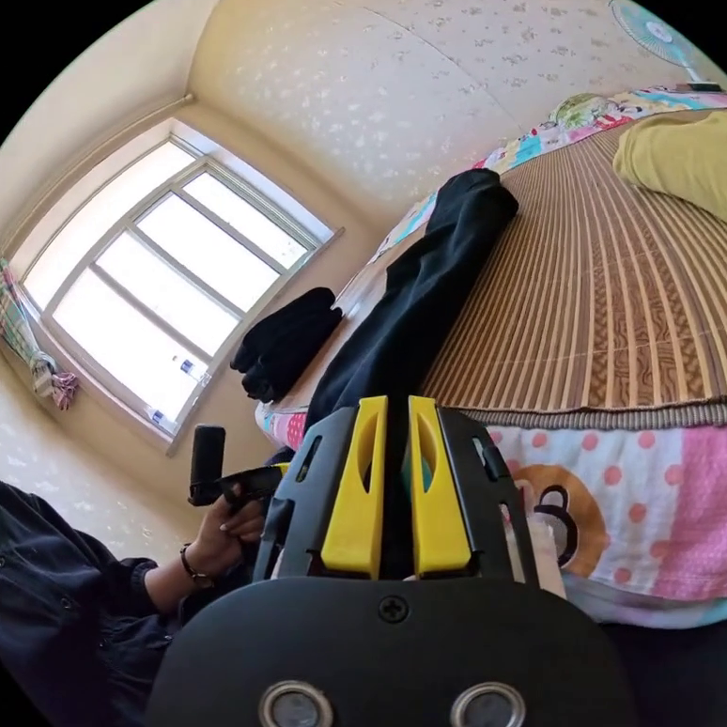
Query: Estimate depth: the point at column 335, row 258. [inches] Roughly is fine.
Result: roughly 78 in
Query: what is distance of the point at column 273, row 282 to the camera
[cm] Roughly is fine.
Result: roughly 196 cm
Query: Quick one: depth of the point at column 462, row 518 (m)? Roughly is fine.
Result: roughly 0.06 m
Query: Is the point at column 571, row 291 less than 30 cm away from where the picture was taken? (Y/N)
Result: Y
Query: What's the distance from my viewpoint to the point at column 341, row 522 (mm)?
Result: roughly 62 mm
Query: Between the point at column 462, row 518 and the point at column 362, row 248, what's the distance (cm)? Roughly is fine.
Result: roughly 223 cm
